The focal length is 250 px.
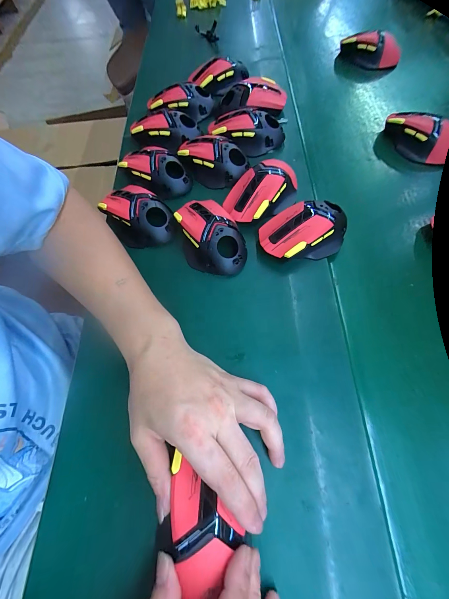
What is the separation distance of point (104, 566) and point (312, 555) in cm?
17.0

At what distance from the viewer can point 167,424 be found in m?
0.193

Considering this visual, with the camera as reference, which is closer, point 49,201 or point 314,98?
point 49,201

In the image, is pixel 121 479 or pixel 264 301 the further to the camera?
pixel 264 301

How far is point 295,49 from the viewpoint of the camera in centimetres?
55.1

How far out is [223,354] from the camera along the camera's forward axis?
0.274 meters

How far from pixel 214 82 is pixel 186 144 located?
17.0cm

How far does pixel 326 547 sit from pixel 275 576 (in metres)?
0.046

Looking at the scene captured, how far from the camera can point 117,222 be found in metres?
0.328

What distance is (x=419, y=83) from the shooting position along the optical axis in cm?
46.5

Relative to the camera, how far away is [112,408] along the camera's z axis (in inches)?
9.18

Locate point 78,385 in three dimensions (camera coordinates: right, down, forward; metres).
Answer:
(-0.143, 0.084, 0.245)

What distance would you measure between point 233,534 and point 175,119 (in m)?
0.504

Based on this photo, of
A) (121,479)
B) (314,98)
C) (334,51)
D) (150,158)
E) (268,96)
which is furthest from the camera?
(334,51)

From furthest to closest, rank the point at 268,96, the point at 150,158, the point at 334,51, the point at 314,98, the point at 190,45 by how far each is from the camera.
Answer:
the point at 190,45 → the point at 334,51 → the point at 314,98 → the point at 268,96 → the point at 150,158

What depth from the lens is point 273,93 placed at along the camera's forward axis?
412 mm

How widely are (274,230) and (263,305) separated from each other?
92 mm

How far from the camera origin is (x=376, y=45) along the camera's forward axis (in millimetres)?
489

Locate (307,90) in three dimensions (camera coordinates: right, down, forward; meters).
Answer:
(0.164, -0.412, 0.494)

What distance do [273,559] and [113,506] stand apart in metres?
0.142

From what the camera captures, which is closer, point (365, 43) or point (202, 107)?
point (202, 107)

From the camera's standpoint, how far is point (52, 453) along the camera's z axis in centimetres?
27.6

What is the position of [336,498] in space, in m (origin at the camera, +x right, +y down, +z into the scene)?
(0.096, 0.171, 0.216)
